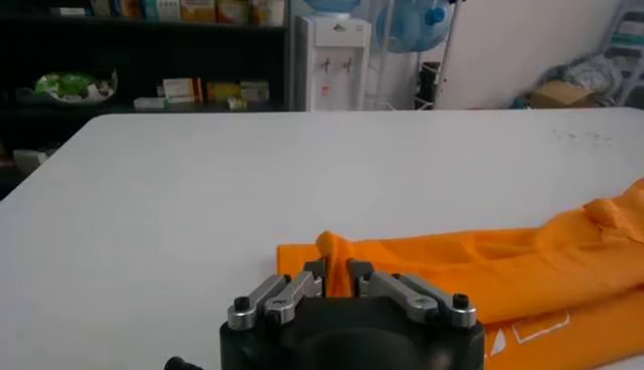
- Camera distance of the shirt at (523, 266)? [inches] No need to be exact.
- 11 in
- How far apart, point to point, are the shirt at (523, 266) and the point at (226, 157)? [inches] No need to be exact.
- 15 in
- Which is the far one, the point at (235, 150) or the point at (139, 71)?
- the point at (139, 71)
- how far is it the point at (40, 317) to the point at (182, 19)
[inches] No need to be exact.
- 62 in
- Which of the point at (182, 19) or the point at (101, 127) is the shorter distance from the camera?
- the point at (101, 127)
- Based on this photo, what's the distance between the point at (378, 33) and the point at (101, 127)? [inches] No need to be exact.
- 56 in
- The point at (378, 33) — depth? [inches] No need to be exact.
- 64 in
